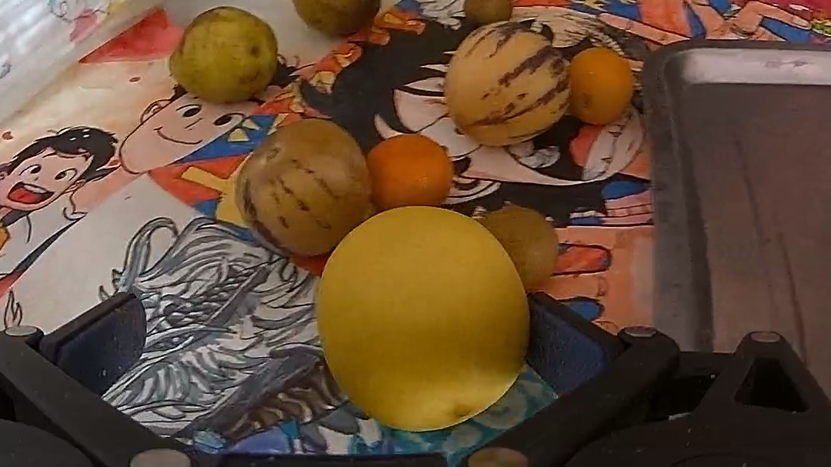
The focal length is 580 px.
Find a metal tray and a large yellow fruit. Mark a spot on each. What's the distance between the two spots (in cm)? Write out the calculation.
Metal tray: pixel (795, 168), depth ≈ 17.4 cm
Large yellow fruit: pixel (505, 82), depth ≈ 20.8 cm
Gap across the image ≈ 12.4 cm
Depth gap = 20.8 − 17.4 = 3.4 cm
Distance = √(gap across the image² + depth gap²) = √(12.4² + 3.4²) = 12.9 cm
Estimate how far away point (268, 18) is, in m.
0.40
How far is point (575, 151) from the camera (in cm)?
22.3
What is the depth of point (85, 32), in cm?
33.7
